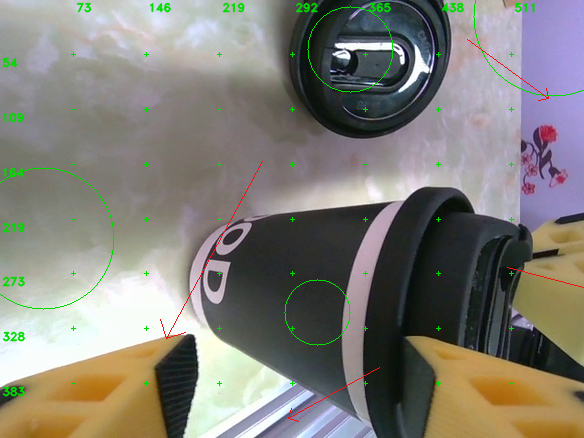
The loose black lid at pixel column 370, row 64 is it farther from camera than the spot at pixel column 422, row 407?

Yes

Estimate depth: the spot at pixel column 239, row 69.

Approx. 0.190 metres

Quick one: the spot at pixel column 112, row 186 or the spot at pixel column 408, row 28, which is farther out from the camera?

The spot at pixel column 408, row 28

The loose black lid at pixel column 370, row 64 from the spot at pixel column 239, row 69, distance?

Approx. 0.069 metres

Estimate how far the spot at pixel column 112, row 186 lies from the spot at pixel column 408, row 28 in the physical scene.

Approx. 0.161 metres

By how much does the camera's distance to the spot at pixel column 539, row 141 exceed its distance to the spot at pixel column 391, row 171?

Approx. 0.301 metres

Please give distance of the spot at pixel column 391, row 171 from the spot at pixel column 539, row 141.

Approx. 0.461 metres

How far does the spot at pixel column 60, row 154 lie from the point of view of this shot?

Approx. 0.136 metres

